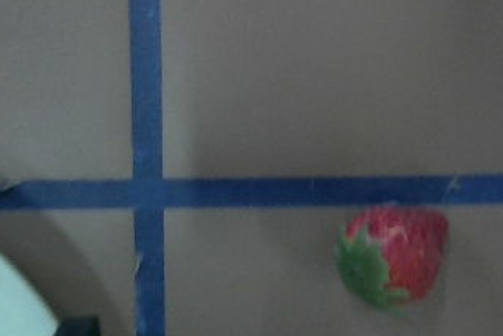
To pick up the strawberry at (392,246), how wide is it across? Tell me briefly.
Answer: About 0.030 m.
